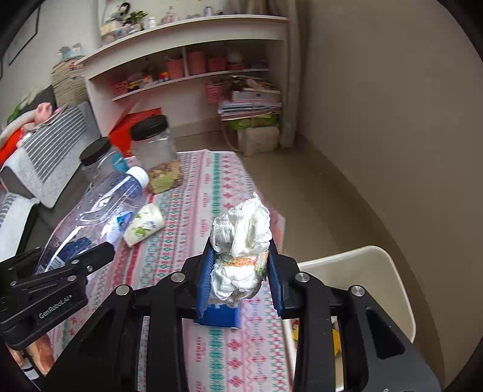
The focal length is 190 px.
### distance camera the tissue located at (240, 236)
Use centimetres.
roughly 9.8cm

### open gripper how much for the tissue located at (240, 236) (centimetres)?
roughly 3.0cm

